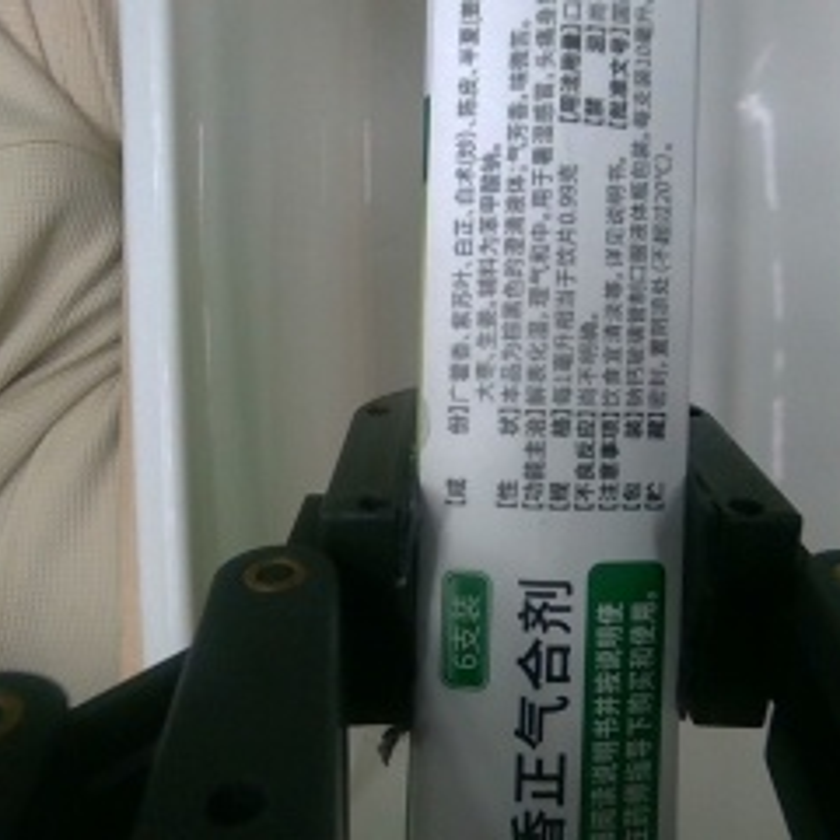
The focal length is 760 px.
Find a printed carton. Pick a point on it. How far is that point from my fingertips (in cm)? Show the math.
Where the fingertips would meet: pixel (510, 463), depth: about 11.2 cm
Printed carton: pixel (558, 264), depth: about 7.9 cm
Forward = object depth - fingertip depth = 7.9 - 11.2 = -3.3 cm
Right of the fingertips: about 0.2 cm
Down from the fingertips: about -2.3 cm
Straight-line distance = sqrt(forward^2 + right^2 + down^2) = sqrt((-3.3)^2 + 0.2^2 + (-2.3)^2) = 4.0 cm
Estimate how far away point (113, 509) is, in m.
0.281
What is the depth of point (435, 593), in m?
0.082
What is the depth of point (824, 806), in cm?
6.3
